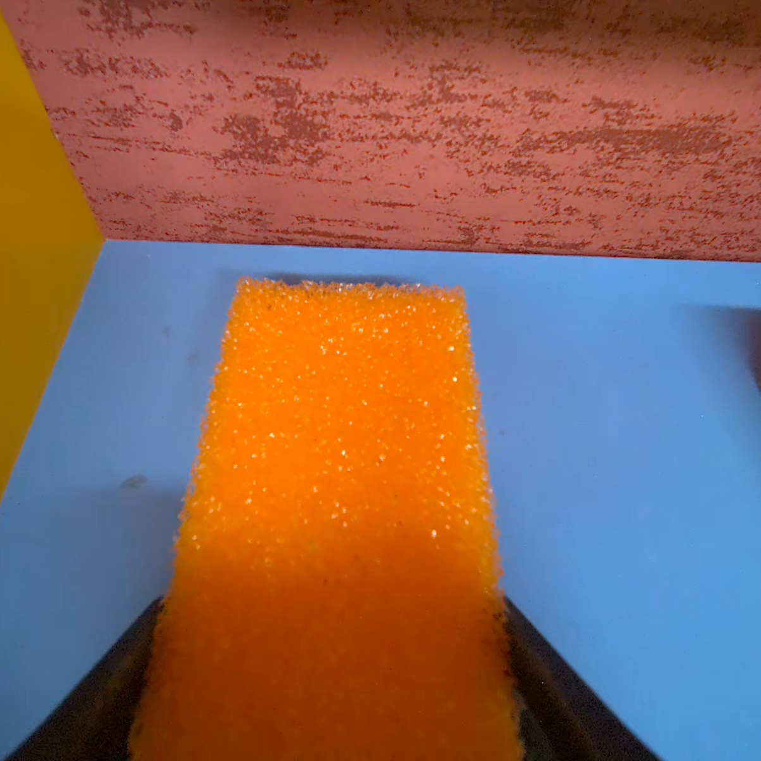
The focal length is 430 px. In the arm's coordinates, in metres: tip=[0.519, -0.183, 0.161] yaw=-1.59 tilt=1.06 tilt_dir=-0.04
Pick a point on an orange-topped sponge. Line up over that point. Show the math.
Orange-topped sponge: pixel (344, 429)
Going straight down, the gripper lands at: (326, 625)
Offset right in the picture: about 0.003 m
Offset up in the picture: about 0.038 m
Picture right, in the arm's axes = (cos(yaw), sin(yaw)) = (cos(-1.59), sin(-1.59)) = (-0.019, -1.000)
Picture up, in the arm's axes = (-sin(yaw), cos(yaw)) = (1.000, -0.019)
Move = offset right * picture right + offset up * picture up = 0.003 * (-0.019, -1.000) + 0.038 * (1.000, -0.019) = (0.038, -0.004) m
Target = tip + move = (0.519, -0.183) + (0.038, -0.004) = (0.557, -0.187) m
Distance to move = sqrt(0.038^2 + (-0.004)^2) = 0.038 m
Already lined up (within 0.02 m)? 0.038 >= 0.02, so no
